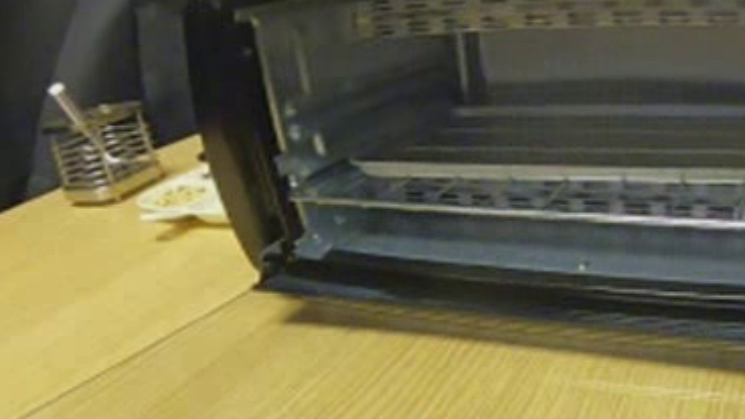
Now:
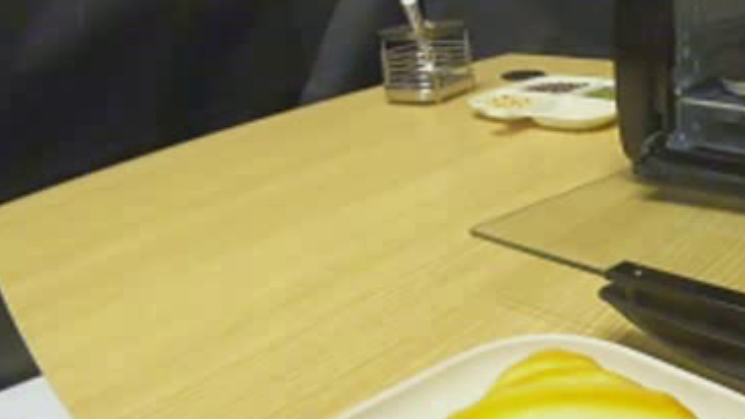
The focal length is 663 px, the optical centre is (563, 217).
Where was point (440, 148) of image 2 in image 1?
[102, 262]
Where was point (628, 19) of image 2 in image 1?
[210, 99]
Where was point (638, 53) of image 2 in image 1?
[232, 142]
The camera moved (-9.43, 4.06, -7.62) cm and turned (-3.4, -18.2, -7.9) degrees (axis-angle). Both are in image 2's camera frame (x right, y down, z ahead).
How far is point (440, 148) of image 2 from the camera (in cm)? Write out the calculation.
Match in image 1: (102, 262)
Lens distortion: too large to triangulate
Depth ≈ 57.5 cm
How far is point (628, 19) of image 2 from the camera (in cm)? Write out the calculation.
Match in image 1: (210, 99)
Lens distortion: too large to triangulate
Depth ≈ 37.1 cm
